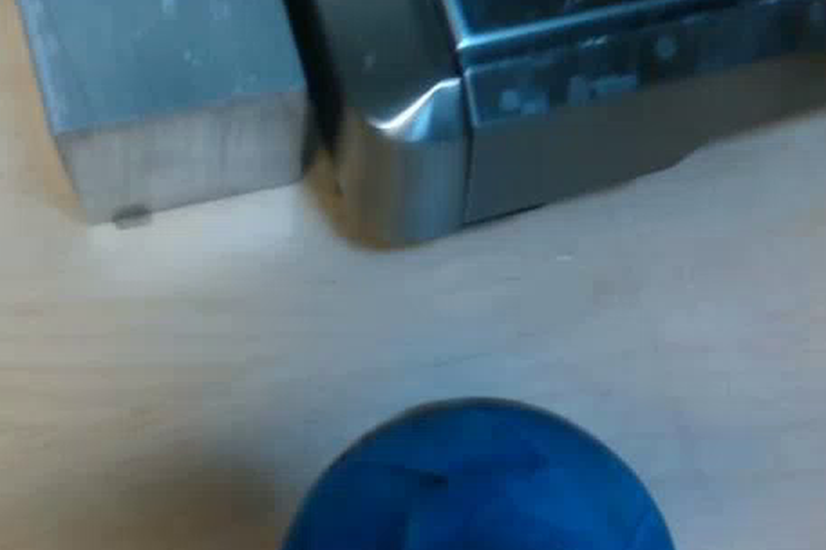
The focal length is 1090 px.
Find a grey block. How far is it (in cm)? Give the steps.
Position in the image: (170, 76)
Opposite edges: (44, 102), (295, 50)
Span in the image = √((295 − 44)² + (102 − 50)²) = 256 px
Actual span ≈ 5.0 cm
Depth = focal length × actual span ÷ span in the image = 1090 × 5.0 ÷ 256 = 21.3 cm
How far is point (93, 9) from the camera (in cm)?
21.7
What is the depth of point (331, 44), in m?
0.226
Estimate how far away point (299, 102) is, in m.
0.227
